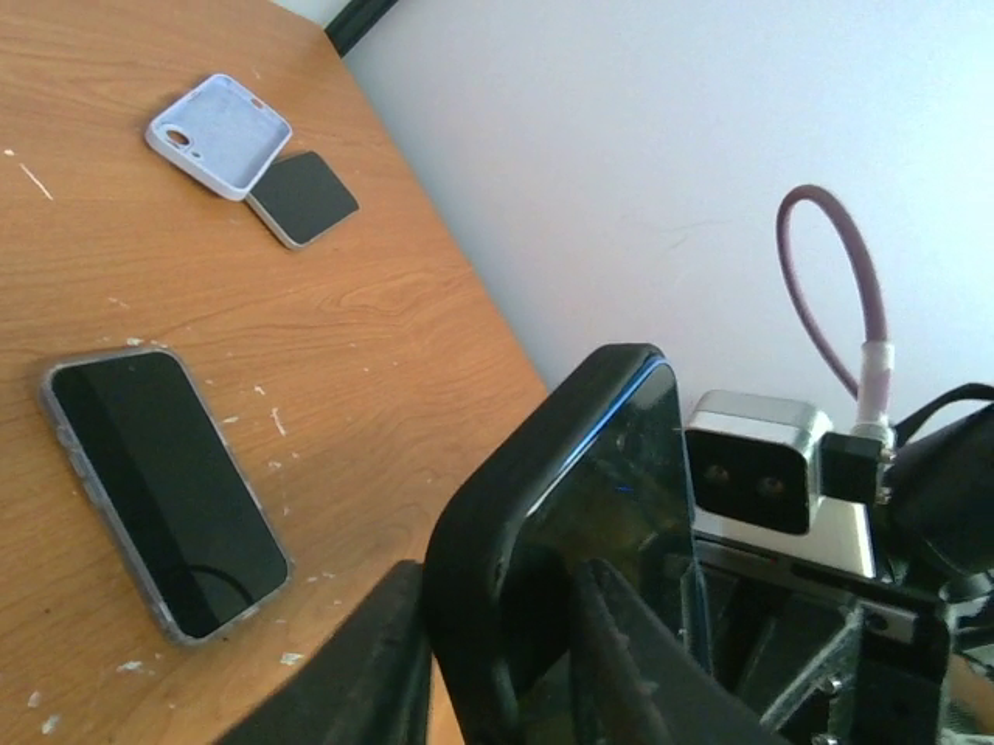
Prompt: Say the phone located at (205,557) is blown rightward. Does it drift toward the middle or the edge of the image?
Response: The middle.

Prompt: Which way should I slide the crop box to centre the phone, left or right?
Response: Left.

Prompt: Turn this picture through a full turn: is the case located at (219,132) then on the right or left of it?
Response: Left.

